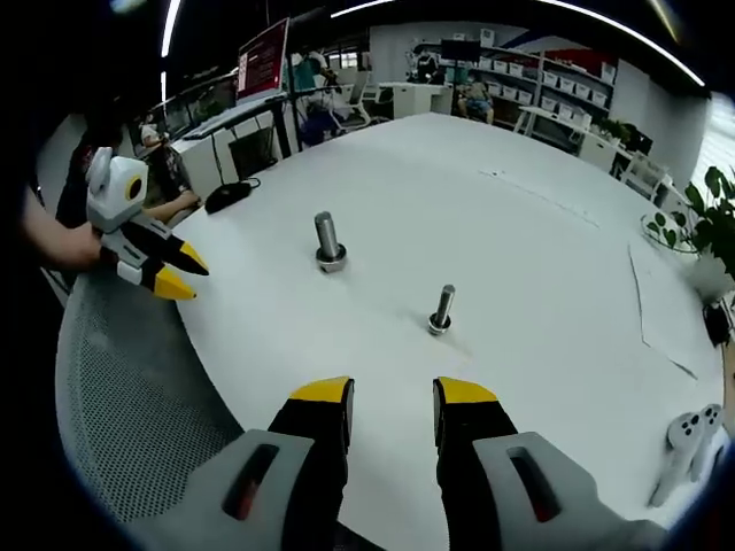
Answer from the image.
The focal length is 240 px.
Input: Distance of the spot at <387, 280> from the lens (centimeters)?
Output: 26.7 cm
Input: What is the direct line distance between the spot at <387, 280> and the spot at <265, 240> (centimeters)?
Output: 19.9 cm
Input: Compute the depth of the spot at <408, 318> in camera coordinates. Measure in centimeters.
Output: 23.3 cm
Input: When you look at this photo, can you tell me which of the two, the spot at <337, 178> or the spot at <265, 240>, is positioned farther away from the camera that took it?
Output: the spot at <337, 178>
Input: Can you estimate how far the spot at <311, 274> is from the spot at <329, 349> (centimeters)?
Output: 10.1 cm
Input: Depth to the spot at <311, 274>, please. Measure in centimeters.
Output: 27.8 cm
